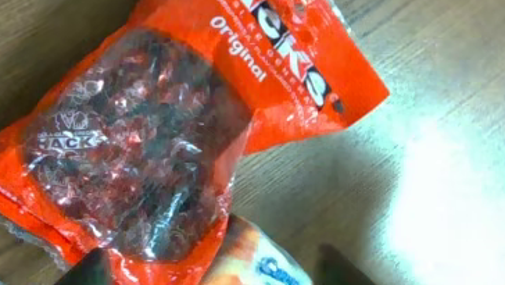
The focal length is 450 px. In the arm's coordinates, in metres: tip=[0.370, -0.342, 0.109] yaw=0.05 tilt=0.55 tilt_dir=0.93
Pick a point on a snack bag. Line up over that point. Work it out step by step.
Snack bag: at (232, 74)
Where the gripper would land: (135, 191)
Offset right in the picture ≈ 0.039 m
Offset up in the picture ≈ 0.045 m
Picture right, in the arm's axes = (cos(yaw), sin(yaw)) = (cos(0.05), sin(0.05)) = (0.999, 0.050)
Picture up, in the arm's axes = (-sin(yaw), cos(yaw)) = (-0.050, 0.999)
Move = offset right · picture right + offset up · picture up = 0.039 · (0.999, 0.050) + 0.045 · (-0.050, 0.999) = (0.037, 0.047) m
Goal = tip + move = (0.370, -0.342) + (0.037, 0.047) = (0.407, -0.295) m
Distance to move = √(0.037² + 0.047²) = 0.060 m
Lined up already (within 0.02 m)? 0.060 ≥ 0.02, so no
